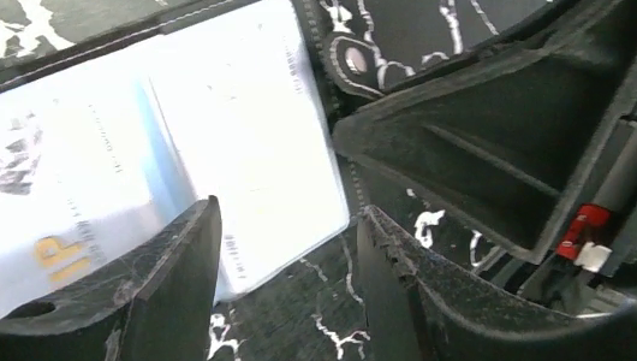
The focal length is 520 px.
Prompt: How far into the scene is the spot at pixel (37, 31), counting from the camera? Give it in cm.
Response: 14.0 centimeters

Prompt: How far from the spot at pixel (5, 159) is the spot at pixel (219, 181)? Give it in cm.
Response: 6.4 centimeters

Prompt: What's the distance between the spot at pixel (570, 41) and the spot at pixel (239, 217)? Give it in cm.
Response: 11.4 centimeters

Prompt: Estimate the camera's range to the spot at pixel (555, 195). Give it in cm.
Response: 15.8 centimeters

